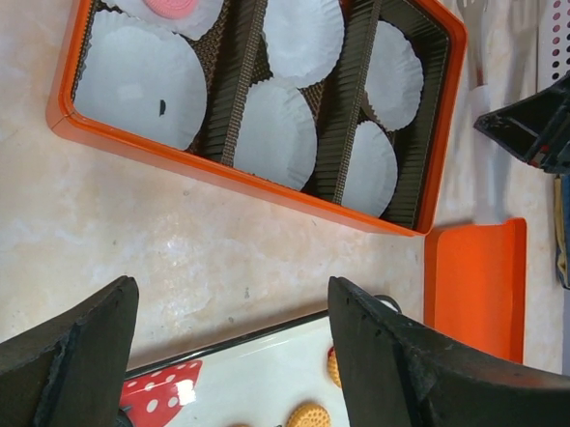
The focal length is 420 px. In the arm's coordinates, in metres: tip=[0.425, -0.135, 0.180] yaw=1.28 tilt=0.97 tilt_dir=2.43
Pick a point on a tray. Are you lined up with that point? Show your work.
Tray: pixel (228, 48)
Where the gripper would land if lowered straight down: (111, 255)
Error right in the picture: about 0.073 m
Error up in the picture: about 0.146 m
Picture right, in the arm's axes = (cos(yaw), sin(yaw)) = (cos(1.28), sin(1.28)) = (0.287, 0.958)
Picture up, in the arm's axes = (-sin(yaw), cos(yaw)) = (-0.958, 0.287)
Move = error right * picture right + error up * picture up = 0.073 * (0.287, 0.958) + 0.146 * (-0.958, 0.287) = (-0.119, 0.112) m
Goal = tip + move = (0.425, -0.135) + (-0.119, 0.112) = (0.306, -0.023) m
Length of the move = sqrt((-0.119)^2 + 0.112^2) = 0.163 m
Lined up (within 0.02 m)? 0.163 >= 0.02, so no
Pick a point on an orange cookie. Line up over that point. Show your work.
Orange cookie: pixel (307, 422)
Where the gripper would land if lowered straight down: (111, 255)
Error right in the picture: about 0.174 m
Error up in the picture: about -0.158 m
Picture right, in the arm's axes = (cos(yaw), sin(yaw)) = (cos(1.28), sin(1.28)) = (0.287, 0.958)
Picture up, in the arm's axes = (-sin(yaw), cos(yaw)) = (-0.958, 0.287)
Move = error right * picture right + error up * picture up = 0.174 * (0.287, 0.958) + (-0.158) * (-0.958, 0.287) = (0.201, 0.121) m
Goal = tip + move = (0.425, -0.135) + (0.201, 0.121) = (0.626, -0.014) m
Length of the move = sqrt(0.201^2 + 0.121^2) = 0.235 m
Lined up before the move (within 0.02 m)? 0.235 >= 0.02, so no
